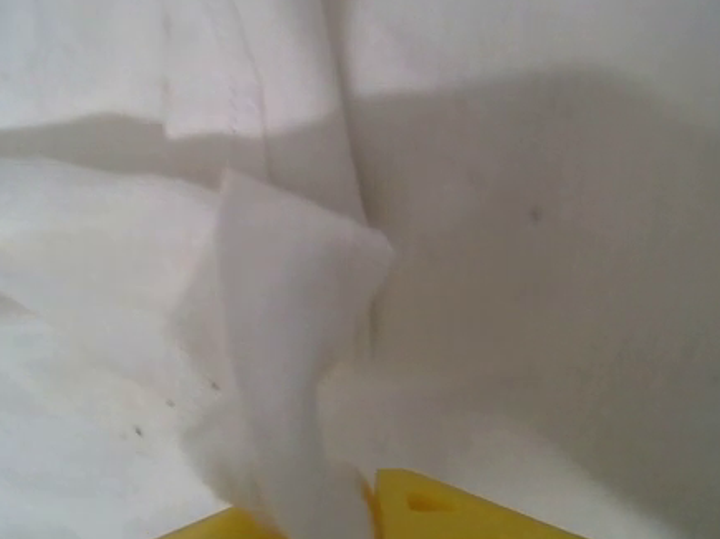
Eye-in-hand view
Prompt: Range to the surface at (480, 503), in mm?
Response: about 78 mm

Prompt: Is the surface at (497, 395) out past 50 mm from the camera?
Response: yes

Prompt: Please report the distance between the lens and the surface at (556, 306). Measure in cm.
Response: about 10.5 cm

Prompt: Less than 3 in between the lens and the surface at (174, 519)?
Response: no

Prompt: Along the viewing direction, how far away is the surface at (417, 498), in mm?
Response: about 81 mm

